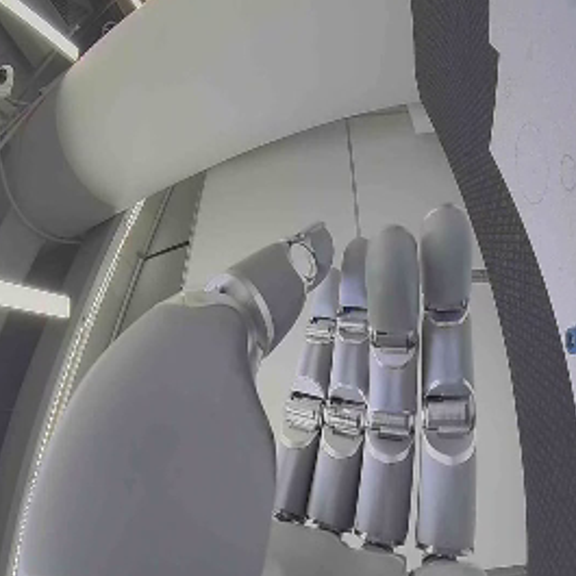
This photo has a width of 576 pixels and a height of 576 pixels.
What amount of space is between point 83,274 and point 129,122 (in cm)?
82.7

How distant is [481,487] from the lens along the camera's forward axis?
0.752m

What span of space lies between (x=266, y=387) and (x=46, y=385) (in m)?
1.236

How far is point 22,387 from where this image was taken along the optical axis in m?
1.262

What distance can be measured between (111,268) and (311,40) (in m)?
1.498

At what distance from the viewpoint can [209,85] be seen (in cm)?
116.5

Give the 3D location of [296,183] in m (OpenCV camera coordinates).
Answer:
(0.049, -0.431, 1.512)

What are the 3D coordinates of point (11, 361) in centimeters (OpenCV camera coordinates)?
(-166.3, 29.0, 126.3)

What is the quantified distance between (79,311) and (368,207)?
158.0 cm

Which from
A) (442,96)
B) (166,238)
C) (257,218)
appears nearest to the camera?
(442,96)

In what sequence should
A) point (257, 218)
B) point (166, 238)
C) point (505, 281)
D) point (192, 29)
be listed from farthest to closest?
point (166, 238)
point (257, 218)
point (192, 29)
point (505, 281)

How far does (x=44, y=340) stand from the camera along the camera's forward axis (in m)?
1.397

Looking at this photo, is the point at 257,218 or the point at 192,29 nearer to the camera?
the point at 192,29

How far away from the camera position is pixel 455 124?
44.7cm

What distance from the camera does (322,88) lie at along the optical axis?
118.4 cm

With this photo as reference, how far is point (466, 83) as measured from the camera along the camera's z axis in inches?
13.82

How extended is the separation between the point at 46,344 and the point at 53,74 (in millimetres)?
1614

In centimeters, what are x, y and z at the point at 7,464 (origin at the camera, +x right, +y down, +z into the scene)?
(-154.5, 72.0, 102.1)

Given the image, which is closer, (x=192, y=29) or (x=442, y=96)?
(x=442, y=96)

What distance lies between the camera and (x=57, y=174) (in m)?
1.364

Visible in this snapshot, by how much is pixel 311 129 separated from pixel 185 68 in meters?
0.809

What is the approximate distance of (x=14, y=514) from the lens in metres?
0.867

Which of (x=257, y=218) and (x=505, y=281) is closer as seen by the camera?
(x=505, y=281)
